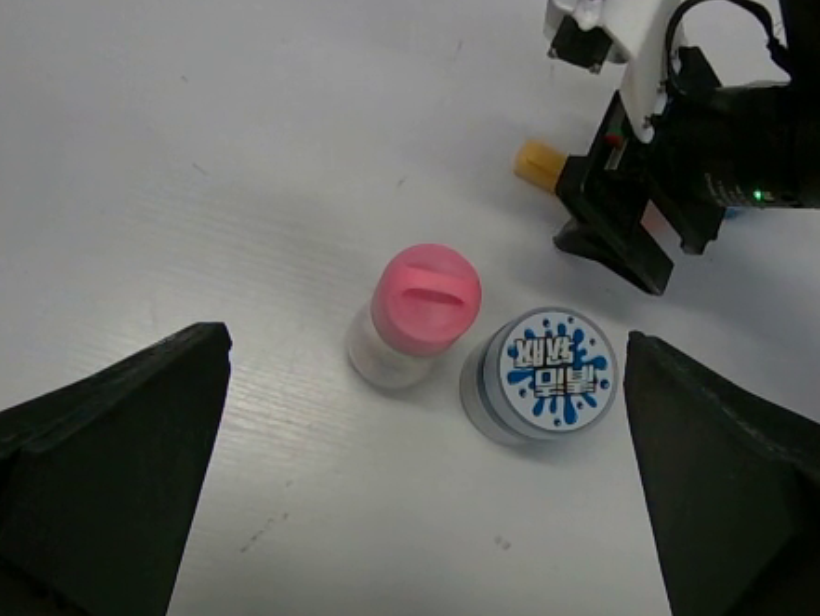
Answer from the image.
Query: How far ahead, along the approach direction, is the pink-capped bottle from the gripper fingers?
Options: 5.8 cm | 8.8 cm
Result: 8.8 cm
